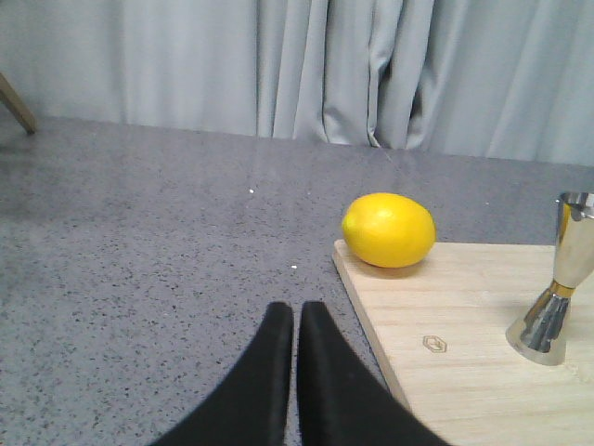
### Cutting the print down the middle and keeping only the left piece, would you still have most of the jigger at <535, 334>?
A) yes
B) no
B

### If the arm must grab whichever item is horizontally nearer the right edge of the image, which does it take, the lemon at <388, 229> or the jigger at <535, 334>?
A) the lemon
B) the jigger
B

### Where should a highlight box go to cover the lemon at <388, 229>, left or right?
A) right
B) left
A

